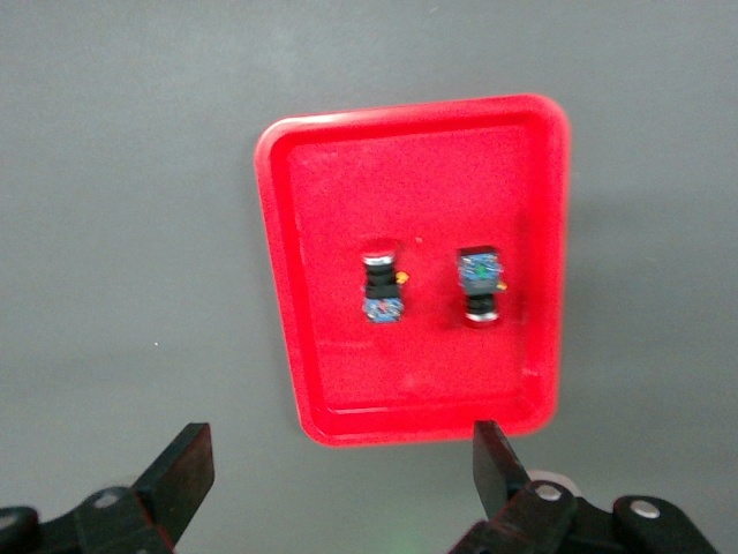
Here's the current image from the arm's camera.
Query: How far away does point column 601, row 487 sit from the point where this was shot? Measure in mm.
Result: 523mm
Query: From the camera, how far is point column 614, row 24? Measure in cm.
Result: 36.7cm
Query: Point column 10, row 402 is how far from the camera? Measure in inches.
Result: 19.5in
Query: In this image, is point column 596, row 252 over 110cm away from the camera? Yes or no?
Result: no
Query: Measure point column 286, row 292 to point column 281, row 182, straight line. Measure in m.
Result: 0.103m
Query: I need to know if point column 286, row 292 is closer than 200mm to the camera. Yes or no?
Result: no
